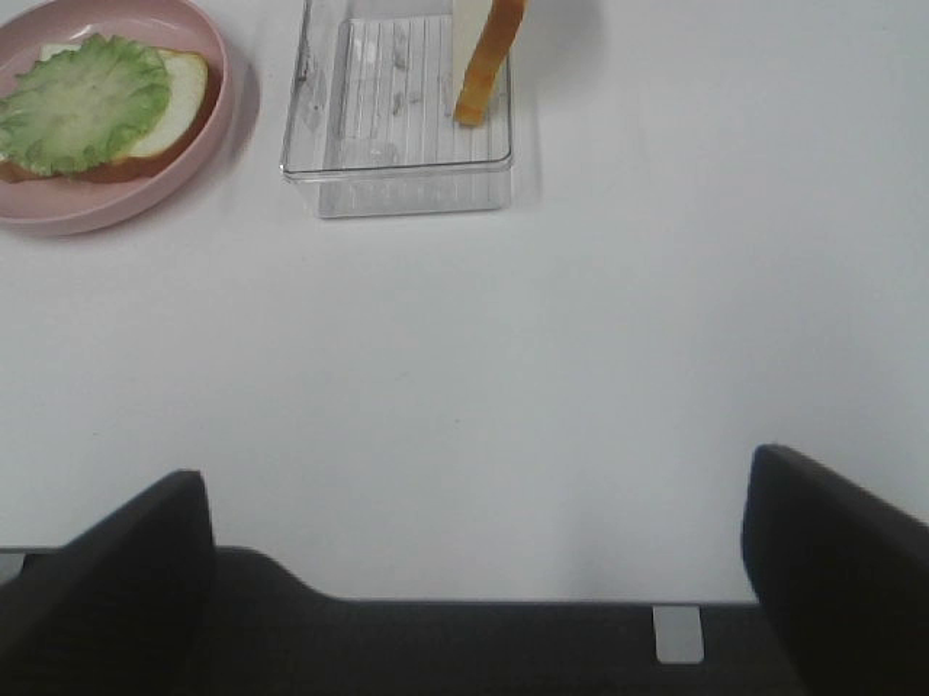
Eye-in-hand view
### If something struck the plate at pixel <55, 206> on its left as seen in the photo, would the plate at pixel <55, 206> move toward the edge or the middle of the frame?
The middle

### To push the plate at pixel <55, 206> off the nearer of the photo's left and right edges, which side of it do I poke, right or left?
Right

